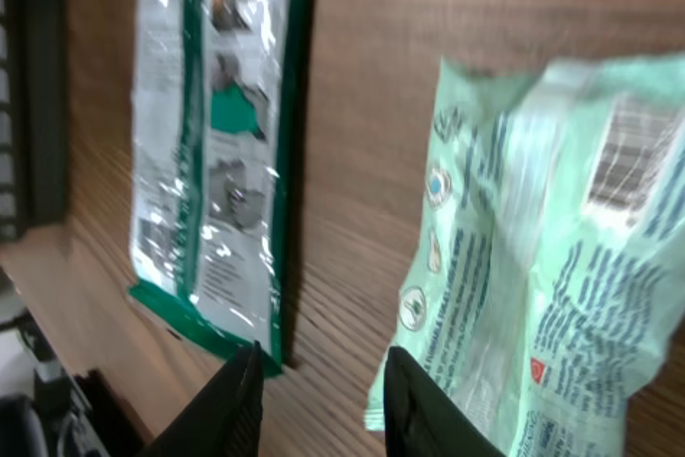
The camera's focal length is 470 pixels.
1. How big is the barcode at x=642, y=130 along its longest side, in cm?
2.4 centimeters
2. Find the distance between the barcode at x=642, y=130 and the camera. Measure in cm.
10.4 centimeters
